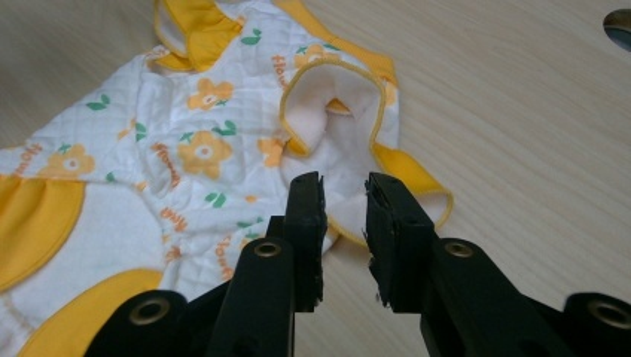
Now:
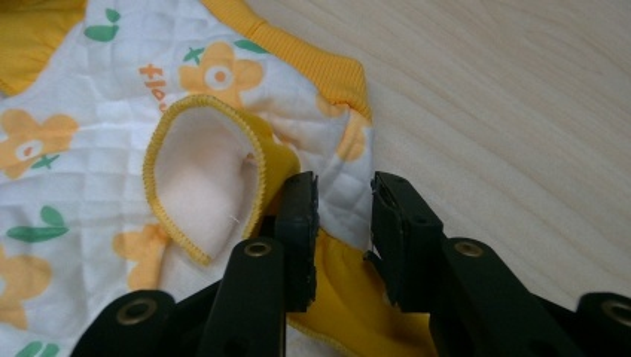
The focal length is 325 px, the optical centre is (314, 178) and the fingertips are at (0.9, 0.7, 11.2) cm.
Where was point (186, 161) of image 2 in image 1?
[297, 102]
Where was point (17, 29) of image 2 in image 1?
[204, 39]
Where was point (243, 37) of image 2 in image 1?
[327, 43]
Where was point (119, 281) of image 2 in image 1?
[260, 163]
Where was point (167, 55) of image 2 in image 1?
[286, 51]
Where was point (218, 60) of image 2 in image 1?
[315, 52]
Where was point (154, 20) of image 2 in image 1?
[279, 34]
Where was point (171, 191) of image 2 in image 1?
[290, 116]
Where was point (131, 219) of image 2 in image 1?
[265, 132]
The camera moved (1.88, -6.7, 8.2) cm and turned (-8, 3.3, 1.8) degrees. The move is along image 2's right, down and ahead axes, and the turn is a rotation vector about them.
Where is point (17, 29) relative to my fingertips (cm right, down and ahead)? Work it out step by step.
Match in image 1: (204, 39)
Lens distortion: small
Corrected for the turn = (204, 39) rotated by (8, -3.3, -1.8) degrees = (168, -18)
Disparity in x = 168 − 17 = 151 px
Pixels from centre = 168 − 314 = -146 px
Depth = (focal length × move right − pixels from centre × move ahead) / disparity = (325 × 1.88 − (-146) × 8.2) / 151 = (611 − (-1197.2)) / 151 = 1808.2 / 151 = 12.0 cm
Right of the camera ≈ -11.1 cm
Down from the camera ≈ -5.6 cm
Offset = (right, down, depth) − fingertips = (-11.1, -5.6, 12.0) − (0.9, 0.7, 11.2) = (-12.0, -6.3, 0.8) cm
Between the fingers? no
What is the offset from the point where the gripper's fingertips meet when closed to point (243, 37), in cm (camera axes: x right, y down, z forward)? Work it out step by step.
Match in image 1: (327, 43)
Lens distortion: small
Corrected for the turn = (327, 43) rotated by (8, -3.3, -1.8) degrees = (303, -14)
Disparity in x = 303 − 243 = 60 px
Pixels from centre = 303 − 314 = -11 px
Depth = (focal length × move right − pixels from centre × move ahead) / disparity = (325 × 1.88 − (-11) × 8.2) / 60 = (611 − (-90.2)) / 60 = 701.2 / 60 = 11.7 cm
Right of the camera = (x − centre x) × depth / focal length = (243 − 314) × 11.7 / 325 = -2.6 cm
Down from the camera = (y − centre y) × depth / focal length = (37 − 178) × 11.7 / 325 = -5.1 cm
Offset = (right, down, depth) − fingertips = (-2.6, -5.1, 11.7) − (0.9, 0.7, 11.2) = (-3.5, -5.8, 0.5) cm
Between the fingers? no
